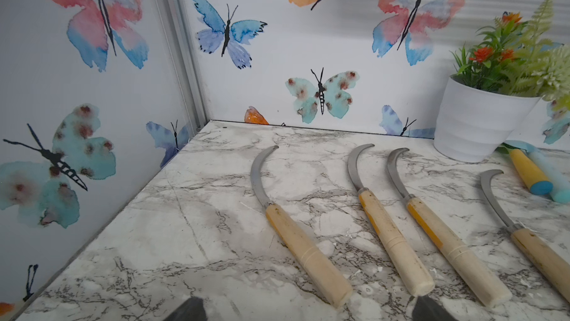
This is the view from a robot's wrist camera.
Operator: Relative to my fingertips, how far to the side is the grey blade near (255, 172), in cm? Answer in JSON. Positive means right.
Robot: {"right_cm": -7.5}
